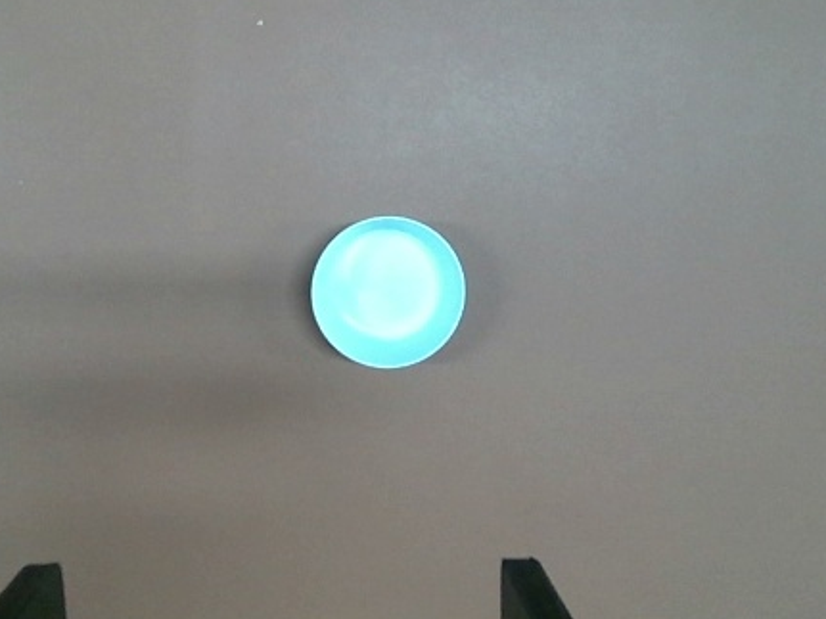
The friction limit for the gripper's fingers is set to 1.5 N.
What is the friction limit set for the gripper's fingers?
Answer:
The friction limit is set to 1.5 N.
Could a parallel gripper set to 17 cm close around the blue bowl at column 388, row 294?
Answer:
yes
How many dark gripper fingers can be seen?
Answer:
Two
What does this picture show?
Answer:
A light turquoise bowl sits on a plain grey surface, with the tips of two dark gripper fingers at the bottom edge.
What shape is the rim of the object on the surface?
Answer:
The rim is round.
